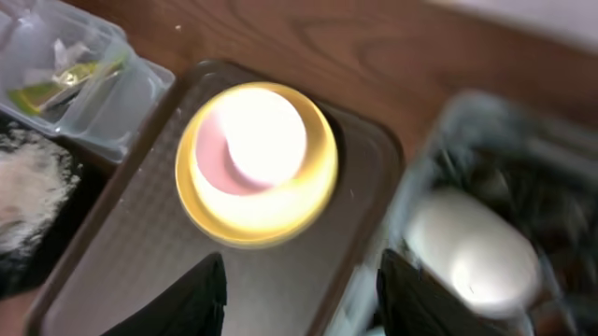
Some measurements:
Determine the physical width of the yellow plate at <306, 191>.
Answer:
18.5cm
